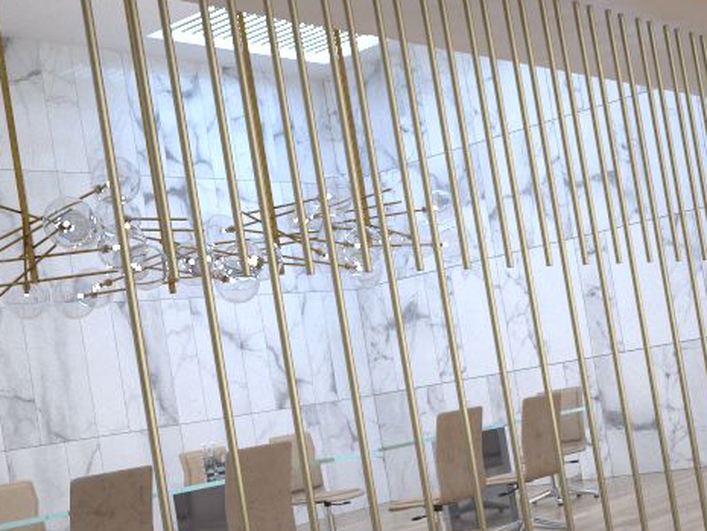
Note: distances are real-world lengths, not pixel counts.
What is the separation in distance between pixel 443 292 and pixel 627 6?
1.91 m

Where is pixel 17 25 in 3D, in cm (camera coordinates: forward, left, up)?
(1250, 299, 214)

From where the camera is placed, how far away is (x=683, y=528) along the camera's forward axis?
8.48m

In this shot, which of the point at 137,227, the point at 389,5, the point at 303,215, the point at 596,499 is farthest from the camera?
the point at 596,499

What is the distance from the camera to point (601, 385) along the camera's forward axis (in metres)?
13.7

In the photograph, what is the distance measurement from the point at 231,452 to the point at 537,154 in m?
11.2

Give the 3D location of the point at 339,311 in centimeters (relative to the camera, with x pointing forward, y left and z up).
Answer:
(369, 4, -13)

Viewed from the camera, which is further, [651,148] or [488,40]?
[651,148]

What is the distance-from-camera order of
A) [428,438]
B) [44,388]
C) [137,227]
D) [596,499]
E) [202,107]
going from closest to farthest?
[137,227] → [428,438] → [596,499] → [44,388] → [202,107]

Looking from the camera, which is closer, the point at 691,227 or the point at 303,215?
the point at 303,215

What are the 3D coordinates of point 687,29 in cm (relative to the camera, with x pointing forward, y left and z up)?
(589, -147, 103)

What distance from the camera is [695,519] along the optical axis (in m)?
8.85

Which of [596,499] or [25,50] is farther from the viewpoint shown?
[25,50]

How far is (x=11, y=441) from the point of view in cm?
1193

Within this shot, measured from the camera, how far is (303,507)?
14.4 metres

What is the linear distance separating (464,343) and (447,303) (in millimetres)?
10820

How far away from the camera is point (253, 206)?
14.8 m

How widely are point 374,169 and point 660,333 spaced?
9836mm

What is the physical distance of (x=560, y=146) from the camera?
14.0m

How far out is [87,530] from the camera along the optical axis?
6412mm

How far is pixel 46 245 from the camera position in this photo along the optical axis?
12631 mm

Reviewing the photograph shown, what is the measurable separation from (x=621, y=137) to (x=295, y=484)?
4.98 m

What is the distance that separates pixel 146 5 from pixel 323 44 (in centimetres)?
293
